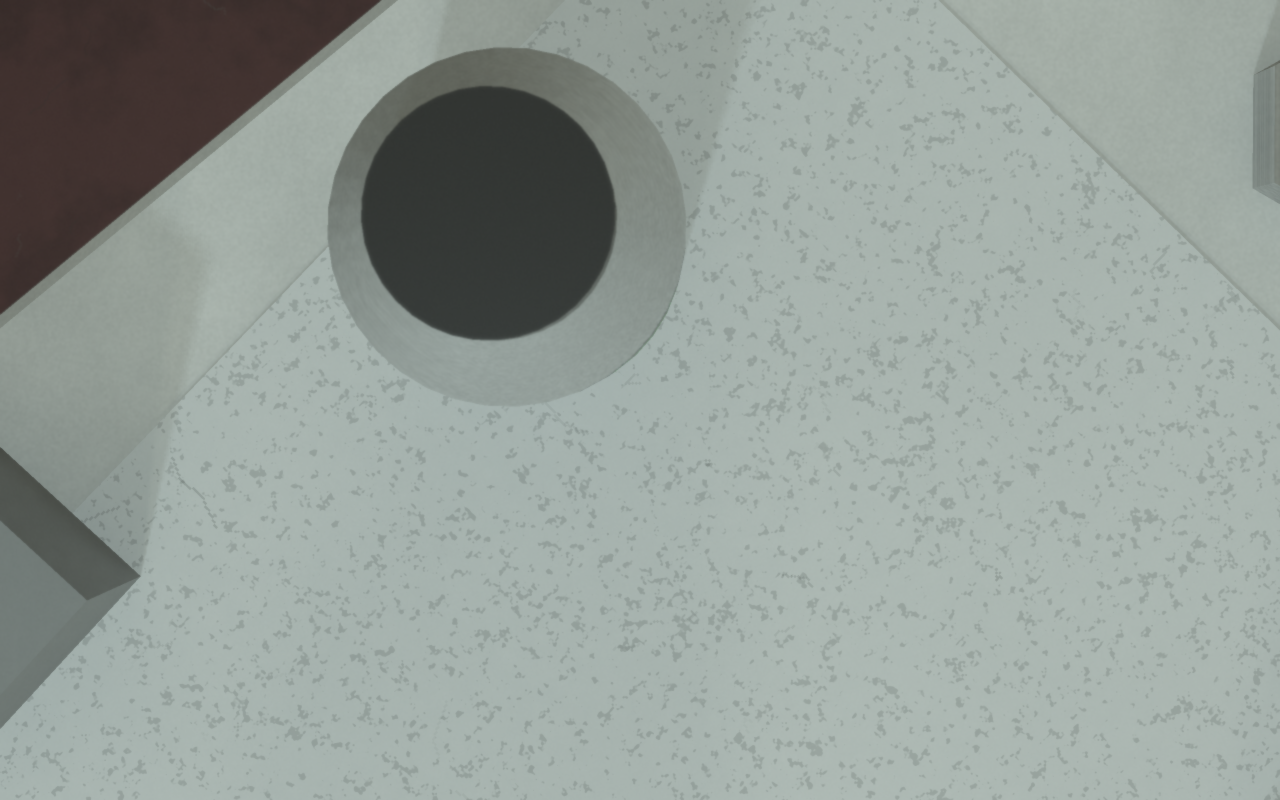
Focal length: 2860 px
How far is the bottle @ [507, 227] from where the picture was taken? 33.7 cm
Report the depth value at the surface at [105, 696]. 47.2 cm
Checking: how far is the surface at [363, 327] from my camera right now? 37.6 cm
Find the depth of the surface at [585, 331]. 36.3 cm
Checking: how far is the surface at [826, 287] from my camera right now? 47.0 cm
